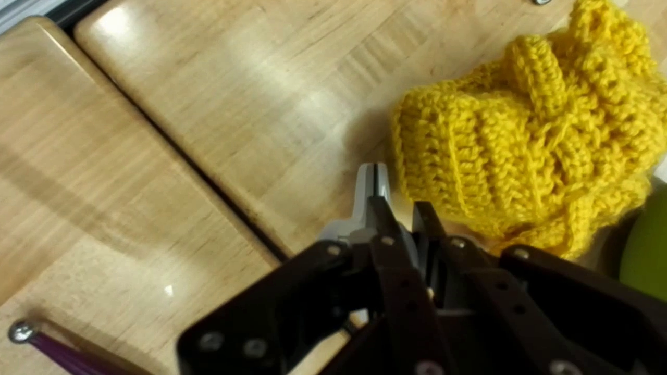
[request] What distance is the spot at pixel (610, 258) from the camera at?
1: 10.5 inches
2: 7.2 inches
3: 22.3 inches
4: 15.3 inches
[reply] 1
[request] nearer the camera? the spot at pixel (229, 68) or the spot at pixel (268, 281)
1: the spot at pixel (268, 281)
2: the spot at pixel (229, 68)
[reply] 1
[request] camera distance: the spot at pixel (194, 283) less than the spot at pixel (440, 337)?
1: No
2: Yes
[reply] 1
[request] Work out how far the spot at pixel (268, 281) is from the spot at pixel (610, 258).
1: 20.6 inches
2: 10.5 inches
3: 40.6 inches
[reply] 2
[request] Report the point-to-point distance between the spot at pixel (440, 337) and the spot at pixel (194, 283).
1: 6.3 inches
2: 20.2 inches
3: 9.3 inches
4: 13.7 inches
[reply] 1
[request] please estimate depth for the spot at pixel (77, 41)
1: 7.7 inches
2: 14.3 inches
[reply] 1
[request] Based on this photo, what's the distance between the spot at pixel (229, 68) and the spot at pixel (77, 41)?
1: 3.0 inches
2: 1.6 inches
[reply] 1
